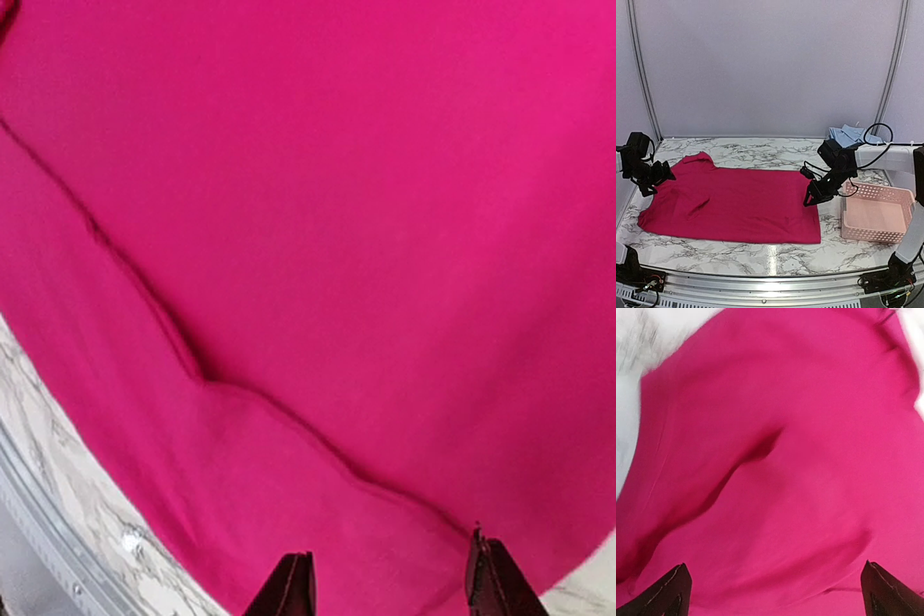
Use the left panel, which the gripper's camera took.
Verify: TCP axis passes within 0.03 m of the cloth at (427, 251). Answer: No.
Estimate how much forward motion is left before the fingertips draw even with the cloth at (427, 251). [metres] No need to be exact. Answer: 0.06 m along the approach axis.
